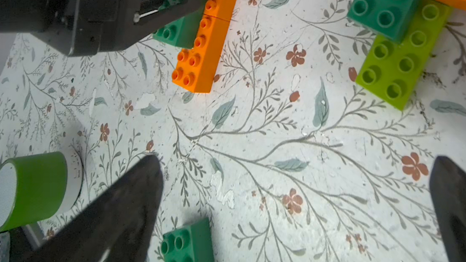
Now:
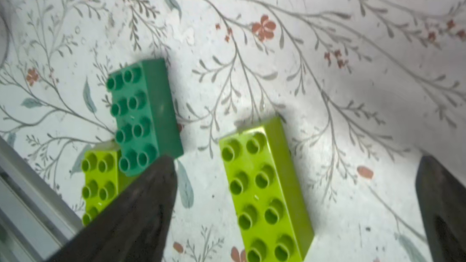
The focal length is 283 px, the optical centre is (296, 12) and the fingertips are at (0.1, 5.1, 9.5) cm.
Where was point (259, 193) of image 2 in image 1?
out of view
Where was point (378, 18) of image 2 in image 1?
[391, 207]
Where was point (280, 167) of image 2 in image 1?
out of view
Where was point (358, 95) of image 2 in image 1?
out of view
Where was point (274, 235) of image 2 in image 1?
out of view
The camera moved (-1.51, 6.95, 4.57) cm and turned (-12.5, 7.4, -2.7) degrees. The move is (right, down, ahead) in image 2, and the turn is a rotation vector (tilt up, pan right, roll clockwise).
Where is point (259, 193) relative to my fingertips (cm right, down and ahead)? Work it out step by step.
Match in image 1: out of view, so can't triangulate
Depth ≈ 14.5 cm
Right of the camera ≈ -1.9 cm
Down from the camera ≈ 8.6 cm
Offset = (right, down, depth) − fingertips = (-1.9, 8.6, 14.5) − (0.1, 5.1, 9.5) = (-2.0, 3.5, 5.0) cm
Between the fingers? no
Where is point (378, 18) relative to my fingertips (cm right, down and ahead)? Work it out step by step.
Match in image 1: (391, 207)
Lens distortion: small, but non-square pixels can throw off triangulation
Depth ≈ 15.3 cm
Right of the camera = (x − centre x) × depth / focal length = (378 − 296) × 15.3 / 283 = 4.4 cm
Down from the camera = (y − centre y) × depth / focal length = (18 − 12) × 15.3 / 283 = 0.3 cm
Offset = (right, down, depth) − fingertips = (4.4, 0.3, 15.3) − (0.1, 5.1, 9.5) = (4.3, -4.8, 5.8) cm
Between the fingers? no
